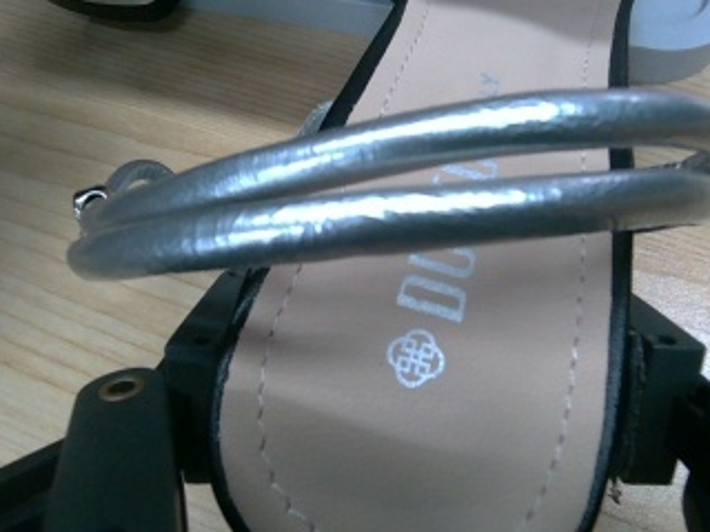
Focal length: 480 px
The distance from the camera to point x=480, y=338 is six centimetres.
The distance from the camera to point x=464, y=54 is eight centimetres.
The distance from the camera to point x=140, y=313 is thirteen centimetres.
